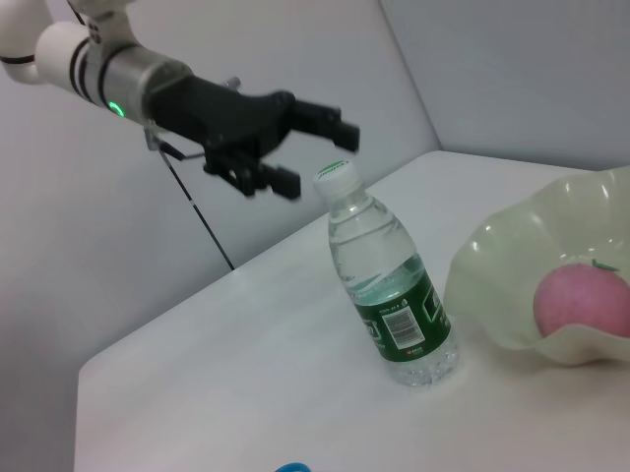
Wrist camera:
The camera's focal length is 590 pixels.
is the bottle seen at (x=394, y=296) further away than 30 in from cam no
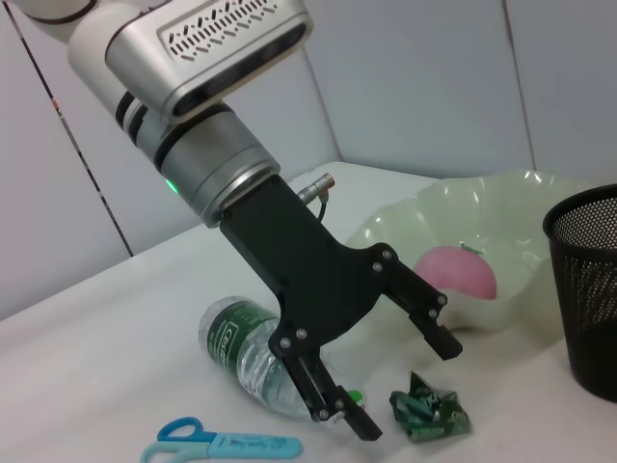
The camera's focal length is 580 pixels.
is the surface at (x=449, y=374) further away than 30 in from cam no
